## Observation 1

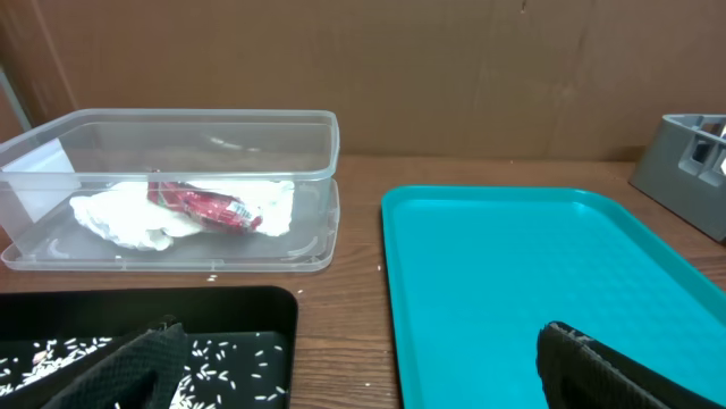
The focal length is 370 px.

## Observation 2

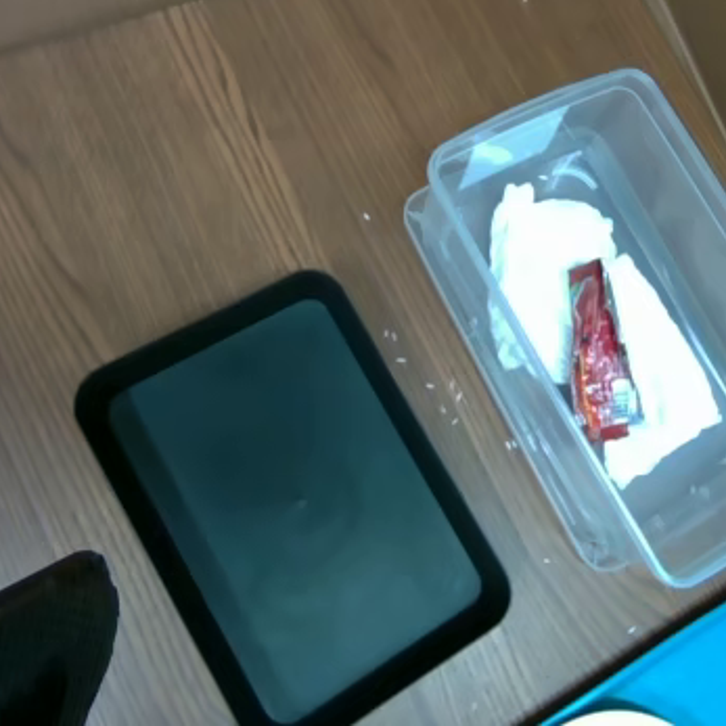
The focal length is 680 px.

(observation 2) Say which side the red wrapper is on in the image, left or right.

right

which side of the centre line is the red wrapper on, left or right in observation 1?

left

